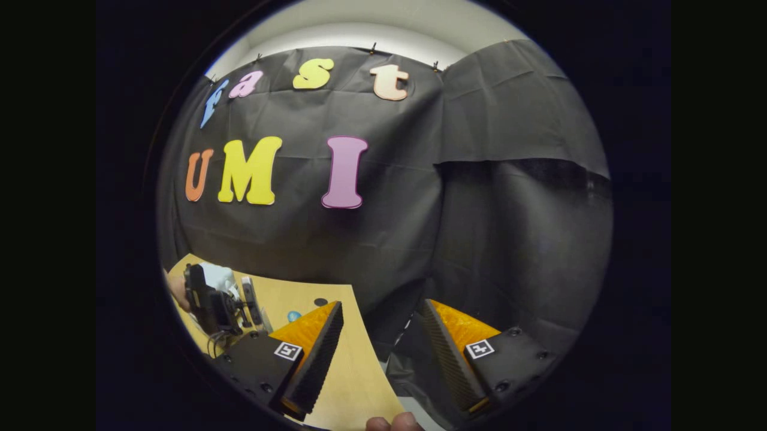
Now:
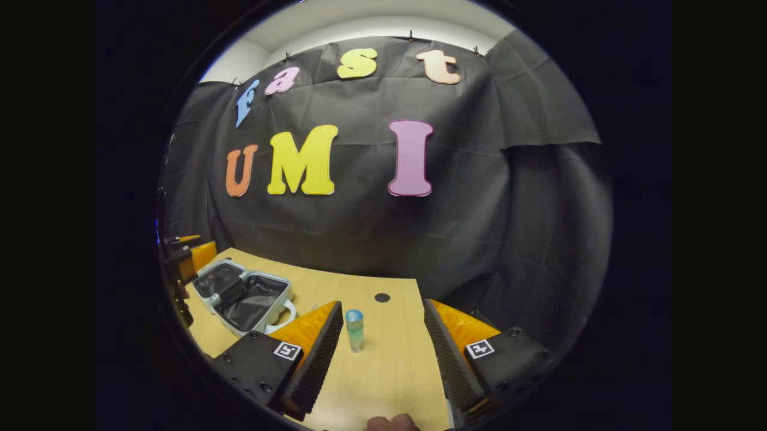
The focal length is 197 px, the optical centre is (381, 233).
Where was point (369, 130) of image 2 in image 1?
[309, 144]
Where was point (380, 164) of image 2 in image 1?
[316, 177]
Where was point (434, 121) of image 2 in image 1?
[370, 137]
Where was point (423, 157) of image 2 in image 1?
[356, 172]
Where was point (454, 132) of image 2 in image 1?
[389, 148]
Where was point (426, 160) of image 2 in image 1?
[358, 174]
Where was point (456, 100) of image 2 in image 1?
[396, 117]
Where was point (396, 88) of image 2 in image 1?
[342, 102]
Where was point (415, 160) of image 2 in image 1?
[348, 174]
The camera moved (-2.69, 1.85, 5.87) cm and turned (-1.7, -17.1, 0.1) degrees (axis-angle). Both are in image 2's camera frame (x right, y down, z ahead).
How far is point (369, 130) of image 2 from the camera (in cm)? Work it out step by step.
Match in image 1: (309, 144)
Lens distortion: too large to triangulate
Estimated depth ~ 64.6 cm
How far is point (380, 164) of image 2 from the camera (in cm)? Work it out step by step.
Match in image 1: (316, 177)
Lens distortion: too large to triangulate
Estimated depth ~ 67.7 cm
